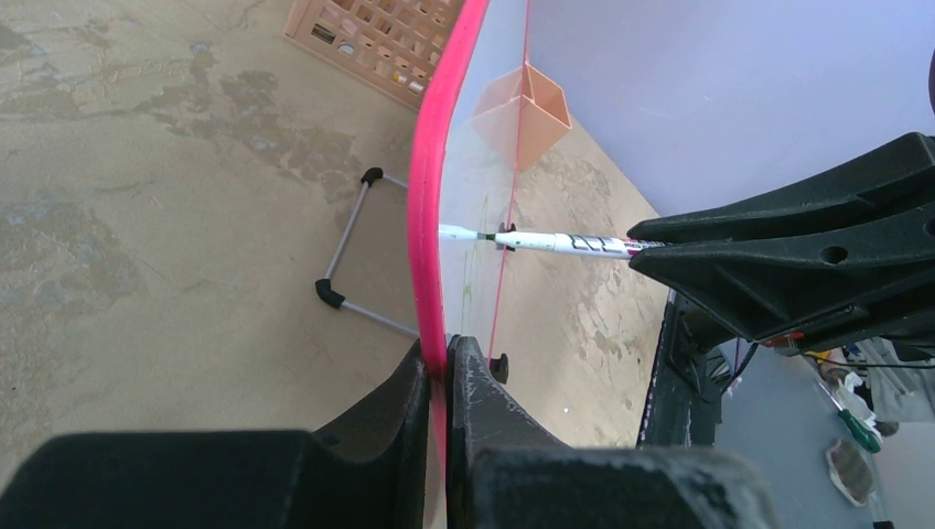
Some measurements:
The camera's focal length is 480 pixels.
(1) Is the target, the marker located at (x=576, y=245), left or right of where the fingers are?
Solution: Right
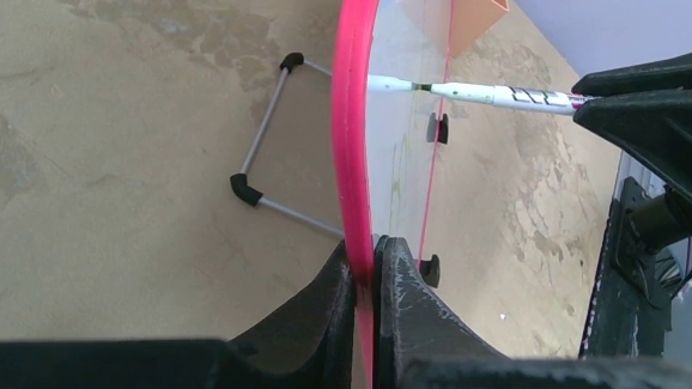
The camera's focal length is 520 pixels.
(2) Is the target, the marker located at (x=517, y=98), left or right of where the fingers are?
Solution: Right
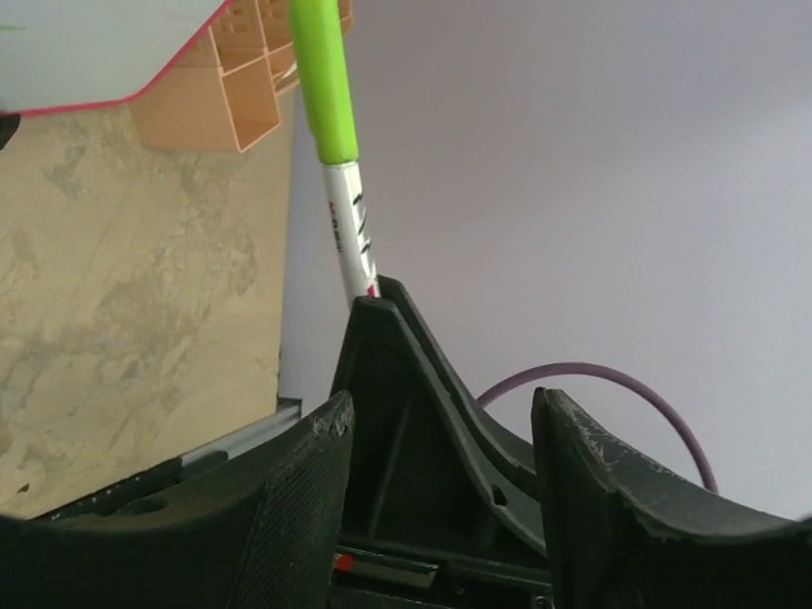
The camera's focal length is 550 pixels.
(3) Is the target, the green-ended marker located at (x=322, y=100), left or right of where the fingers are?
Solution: Left
